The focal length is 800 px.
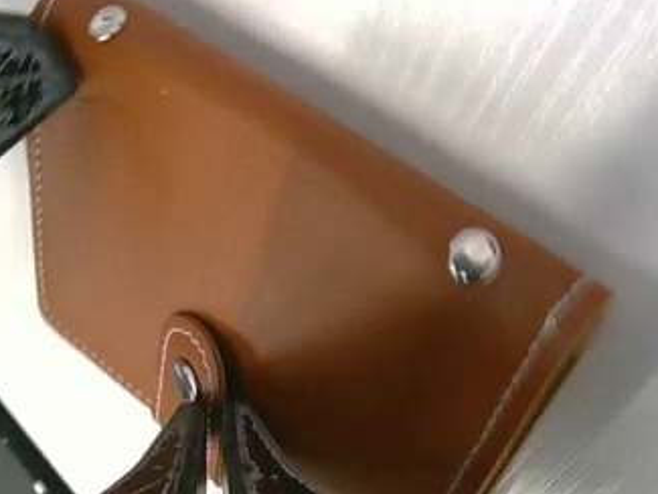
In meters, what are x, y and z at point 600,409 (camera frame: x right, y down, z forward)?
(0.037, 0.022, 0.112)

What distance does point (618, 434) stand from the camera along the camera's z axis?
0.111 m

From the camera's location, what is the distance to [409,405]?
0.117 m

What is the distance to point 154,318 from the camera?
0.153 m

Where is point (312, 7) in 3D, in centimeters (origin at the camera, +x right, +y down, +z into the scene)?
(-0.3, -3.6, 12.2)

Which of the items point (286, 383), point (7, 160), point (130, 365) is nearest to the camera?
point (286, 383)

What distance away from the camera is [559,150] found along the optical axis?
105 millimetres

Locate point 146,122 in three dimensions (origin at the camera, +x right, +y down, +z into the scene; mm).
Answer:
(-31, -21, 134)

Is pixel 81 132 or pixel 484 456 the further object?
pixel 81 132

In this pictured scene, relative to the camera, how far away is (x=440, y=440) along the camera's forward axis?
0.379 ft

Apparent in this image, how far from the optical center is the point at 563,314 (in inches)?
3.94

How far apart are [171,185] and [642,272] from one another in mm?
75

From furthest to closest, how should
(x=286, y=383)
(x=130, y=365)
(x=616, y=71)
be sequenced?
(x=130, y=365)
(x=286, y=383)
(x=616, y=71)

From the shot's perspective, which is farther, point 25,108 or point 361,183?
point 25,108

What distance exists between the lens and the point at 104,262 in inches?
6.17

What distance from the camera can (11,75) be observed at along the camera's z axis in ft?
0.429

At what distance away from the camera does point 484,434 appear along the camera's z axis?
0.362 feet

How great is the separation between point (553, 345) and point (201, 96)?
0.210 ft

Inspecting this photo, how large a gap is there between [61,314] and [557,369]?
11.5 centimetres

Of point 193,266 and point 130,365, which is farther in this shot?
point 130,365

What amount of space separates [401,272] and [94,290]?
0.259 ft

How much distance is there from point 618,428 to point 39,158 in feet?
0.388
